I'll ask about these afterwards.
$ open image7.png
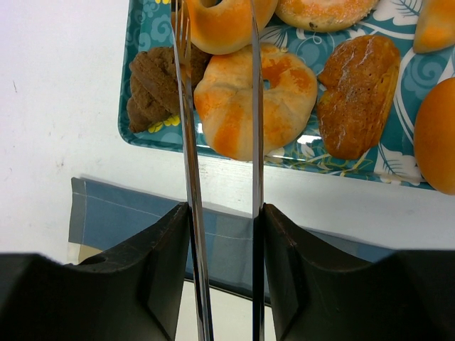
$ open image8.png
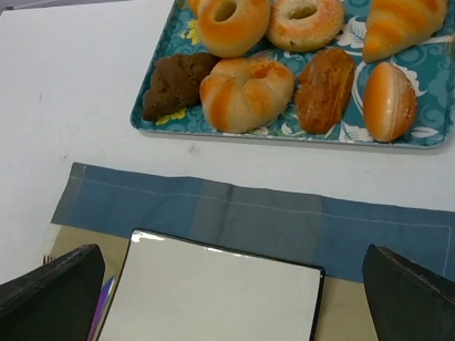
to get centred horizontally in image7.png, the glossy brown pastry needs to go left.
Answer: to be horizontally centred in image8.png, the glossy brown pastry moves left.
